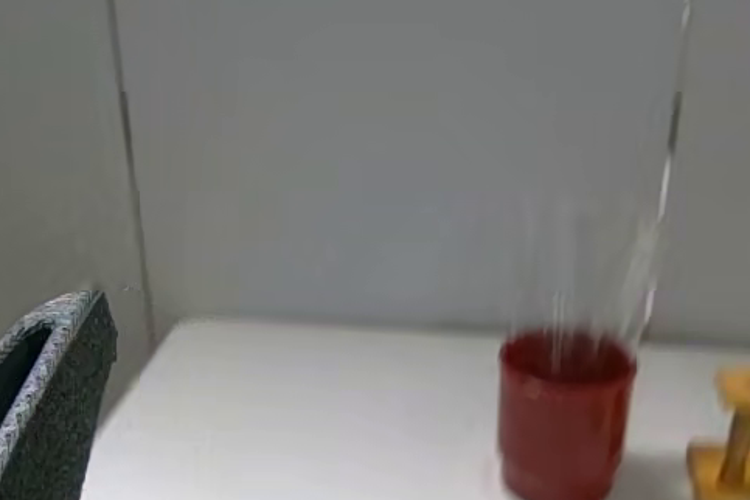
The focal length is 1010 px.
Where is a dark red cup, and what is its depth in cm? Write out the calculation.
Position in the image: (544, 365)
Edge pixels: (498, 419), (626, 422)
Apparent span = √((626 - 498)² + (422 - 419)²) = 128 px
Actual span ≈ 7.4 cm
Depth = focal length · actual span / apparent span = 1010 · 7.4 / 128 = 58.4 cm
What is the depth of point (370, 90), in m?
0.731
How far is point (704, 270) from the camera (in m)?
0.771
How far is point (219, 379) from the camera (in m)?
0.725
